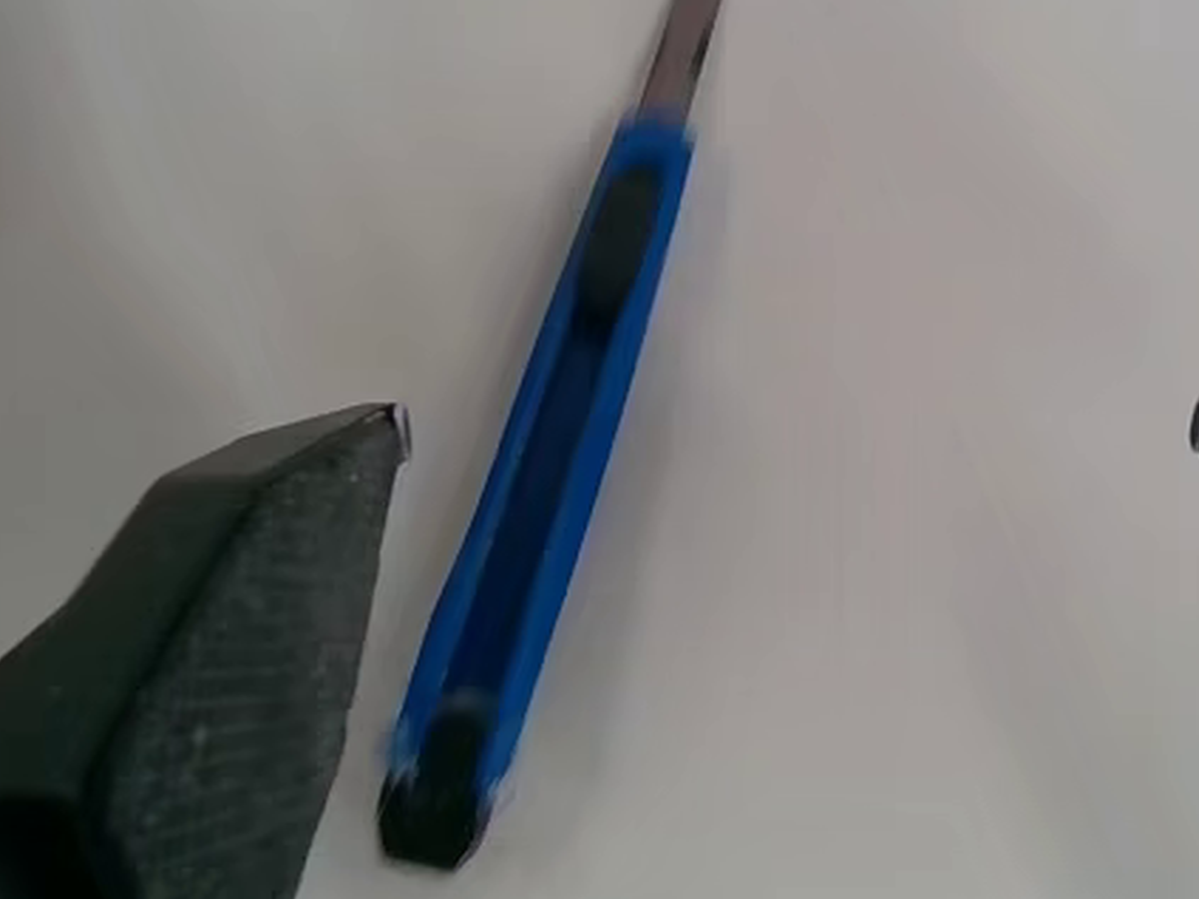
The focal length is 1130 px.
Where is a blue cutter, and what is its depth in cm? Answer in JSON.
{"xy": [460, 724], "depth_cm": 13.5}
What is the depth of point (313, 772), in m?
0.08
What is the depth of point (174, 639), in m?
0.06
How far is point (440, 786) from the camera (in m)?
0.13
